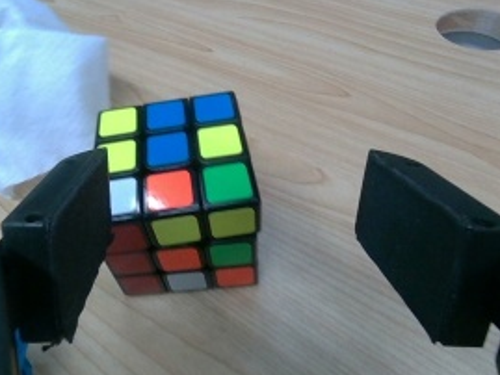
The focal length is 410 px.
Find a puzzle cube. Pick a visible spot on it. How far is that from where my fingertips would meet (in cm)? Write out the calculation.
Where the fingertips would meet: pixel (226, 182), depth ≈ 11.2 cm
Puzzle cube: pixel (179, 190), depth ≈ 13.1 cm
Forward = object depth − fingertip depth = 13.1 − 11.2 = 1.9 cm
Right of the fingertips ≈ -1.4 cm
Down from the fingertips ≈ 0.3 cm
Distance = √(forward² + right² + down²) = √(1.9² + (-1.4)² + 0.3²) = 2.4 cm
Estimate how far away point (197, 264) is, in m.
0.150
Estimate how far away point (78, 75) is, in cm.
19.9
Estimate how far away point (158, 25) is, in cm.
31.4
